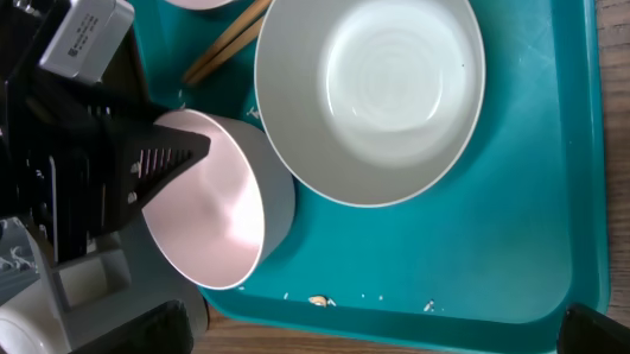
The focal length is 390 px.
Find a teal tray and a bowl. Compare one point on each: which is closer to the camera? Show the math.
Teal tray: at (490, 247), depth ≈ 21.4 cm
Bowl: at (218, 214), depth ≈ 30.0 cm
Depths: 21.4 < 30.0
Closer to the camera: teal tray
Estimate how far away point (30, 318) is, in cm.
27.2
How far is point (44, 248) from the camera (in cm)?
25.2
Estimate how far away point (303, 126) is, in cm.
21.9
